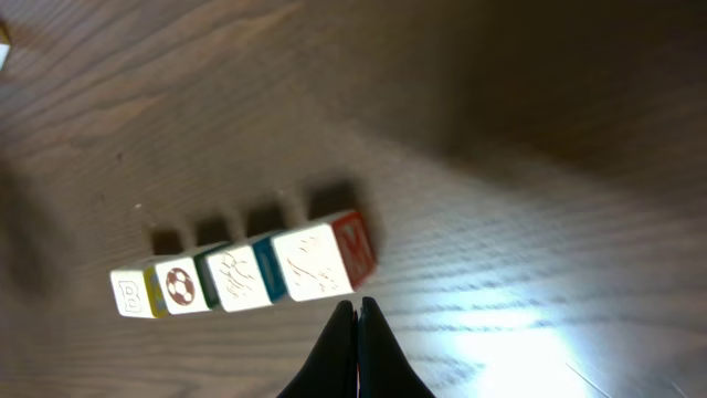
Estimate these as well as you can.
* **depth reading for pixel (368, 128):** 160 mm
* **farther item, pixel (158, 378) vs pixel (552, 70):** Pixel (158, 378)
* **pixel (704, 174) ↔ pixel (158, 378) distance:** 322 mm
